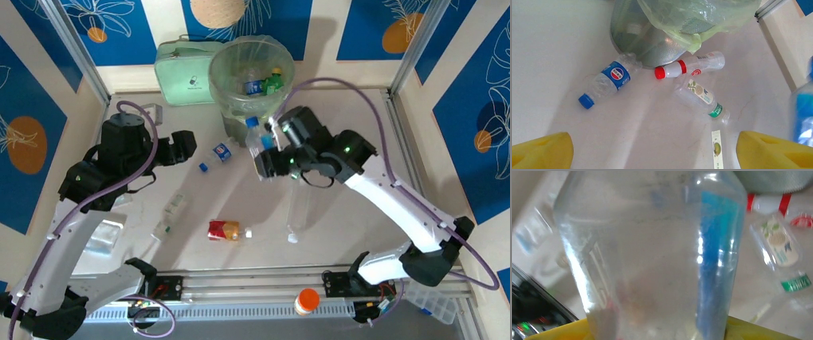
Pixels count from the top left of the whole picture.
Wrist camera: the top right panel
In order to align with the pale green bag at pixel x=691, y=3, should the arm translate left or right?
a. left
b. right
b.
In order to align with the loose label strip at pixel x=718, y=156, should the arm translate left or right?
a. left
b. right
b.
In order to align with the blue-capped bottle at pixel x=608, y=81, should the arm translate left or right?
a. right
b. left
b.
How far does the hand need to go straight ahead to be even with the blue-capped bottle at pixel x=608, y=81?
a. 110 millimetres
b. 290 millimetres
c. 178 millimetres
b.
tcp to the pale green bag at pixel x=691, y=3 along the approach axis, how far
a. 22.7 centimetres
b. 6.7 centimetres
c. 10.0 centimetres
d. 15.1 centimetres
a.
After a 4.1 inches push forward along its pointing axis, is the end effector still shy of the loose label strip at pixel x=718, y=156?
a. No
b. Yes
b.
